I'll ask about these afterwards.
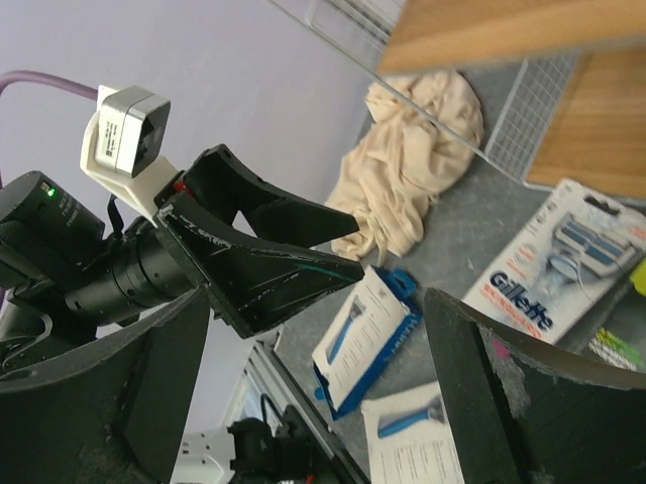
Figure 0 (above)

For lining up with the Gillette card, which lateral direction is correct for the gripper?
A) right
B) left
A) right
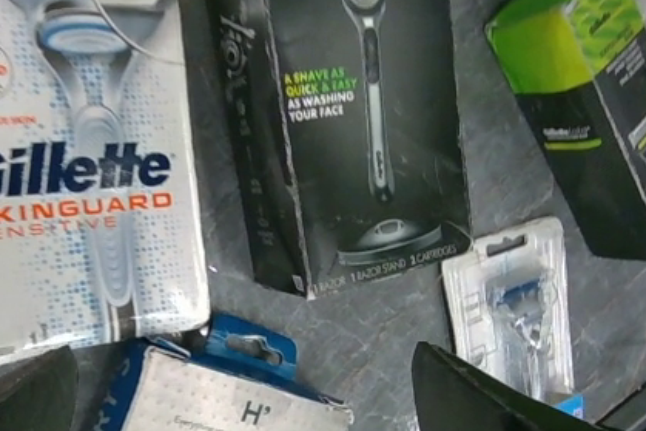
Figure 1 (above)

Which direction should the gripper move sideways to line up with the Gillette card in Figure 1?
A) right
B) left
B) left
